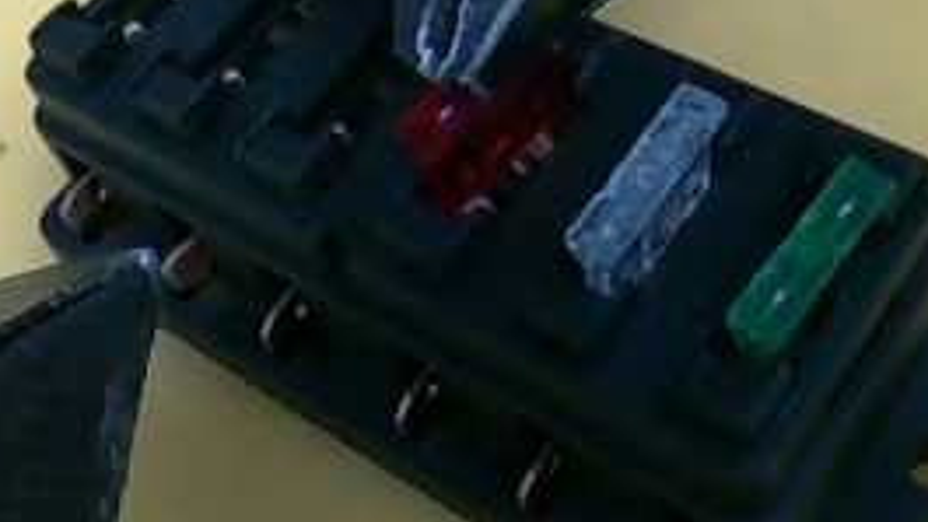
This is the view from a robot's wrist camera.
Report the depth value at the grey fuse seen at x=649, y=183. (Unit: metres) Around 0.119m.
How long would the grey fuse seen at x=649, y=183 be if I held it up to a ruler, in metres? Around 0.020m.
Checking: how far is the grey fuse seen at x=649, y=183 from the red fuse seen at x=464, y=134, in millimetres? Around 18mm.
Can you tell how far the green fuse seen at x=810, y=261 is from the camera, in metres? Around 0.116m.
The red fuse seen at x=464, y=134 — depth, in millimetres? Around 125mm.
